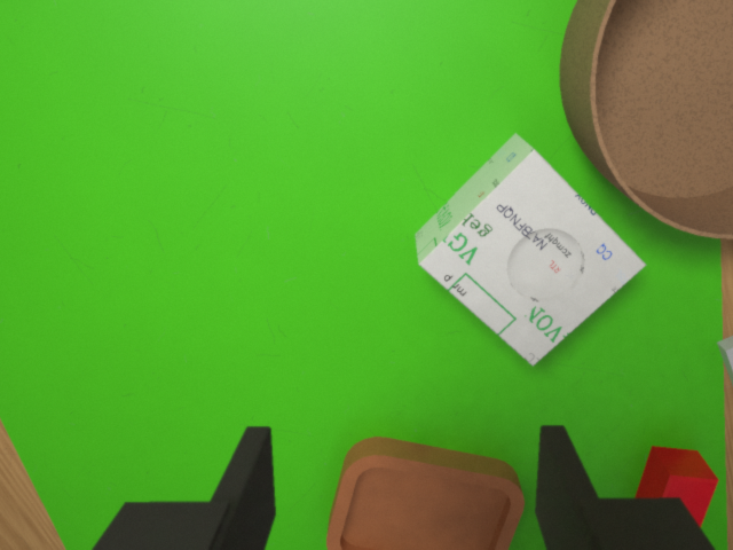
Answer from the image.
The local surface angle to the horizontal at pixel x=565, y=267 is 0 degrees.
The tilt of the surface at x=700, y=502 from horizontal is 0 degrees.
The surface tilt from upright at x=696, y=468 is 0 degrees.
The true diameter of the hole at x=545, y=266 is 30 millimetres.
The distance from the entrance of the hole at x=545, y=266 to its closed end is 4 millimetres.
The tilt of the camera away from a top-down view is 21 degrees.
